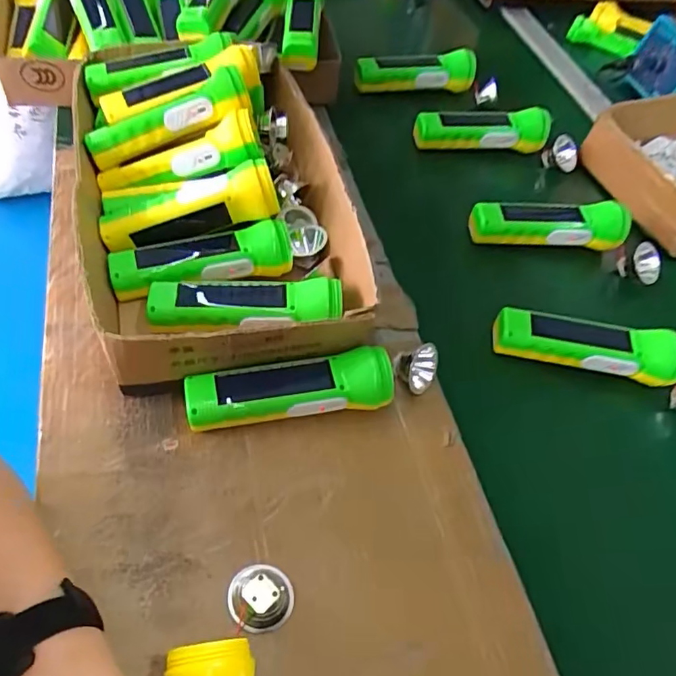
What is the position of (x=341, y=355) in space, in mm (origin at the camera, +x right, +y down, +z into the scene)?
(2, 15, 426)

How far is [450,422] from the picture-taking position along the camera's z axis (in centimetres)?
45.4

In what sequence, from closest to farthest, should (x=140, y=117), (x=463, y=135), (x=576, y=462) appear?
(x=140, y=117), (x=463, y=135), (x=576, y=462)

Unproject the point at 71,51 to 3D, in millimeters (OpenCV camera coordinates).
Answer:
(-325, -346, 648)

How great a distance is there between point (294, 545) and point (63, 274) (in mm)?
337

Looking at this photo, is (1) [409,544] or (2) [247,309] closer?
(1) [409,544]

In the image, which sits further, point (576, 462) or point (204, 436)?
point (576, 462)

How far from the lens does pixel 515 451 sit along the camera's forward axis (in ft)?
3.030

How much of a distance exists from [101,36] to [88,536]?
584 millimetres

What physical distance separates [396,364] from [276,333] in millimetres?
129

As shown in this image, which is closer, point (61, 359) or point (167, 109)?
point (61, 359)

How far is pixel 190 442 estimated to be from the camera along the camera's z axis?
1.320 feet

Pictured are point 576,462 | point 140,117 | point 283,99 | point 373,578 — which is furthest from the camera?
point 576,462

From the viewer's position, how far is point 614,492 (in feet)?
2.902

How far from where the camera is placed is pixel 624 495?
87.8cm

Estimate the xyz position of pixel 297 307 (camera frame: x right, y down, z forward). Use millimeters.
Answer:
(-35, -24, 446)

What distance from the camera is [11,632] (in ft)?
0.870

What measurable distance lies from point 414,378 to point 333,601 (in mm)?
200

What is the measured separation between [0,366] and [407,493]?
1.613 meters

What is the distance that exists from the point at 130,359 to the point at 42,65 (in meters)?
0.432

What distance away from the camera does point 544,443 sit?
89.6 centimetres

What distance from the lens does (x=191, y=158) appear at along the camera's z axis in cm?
50.6

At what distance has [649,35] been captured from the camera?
2.845 feet
